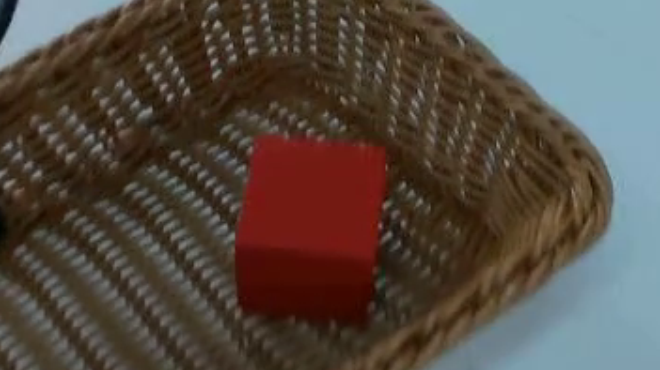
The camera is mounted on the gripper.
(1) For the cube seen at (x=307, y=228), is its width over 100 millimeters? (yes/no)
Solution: no
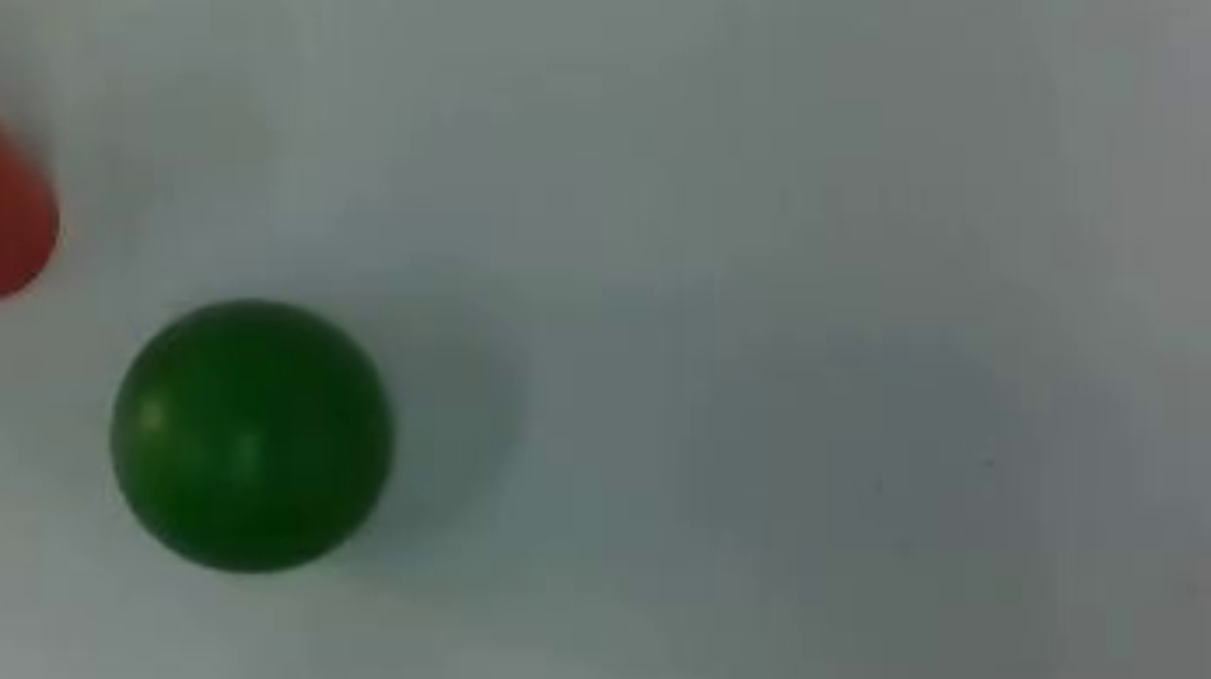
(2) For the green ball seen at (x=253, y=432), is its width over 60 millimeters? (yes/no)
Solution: no
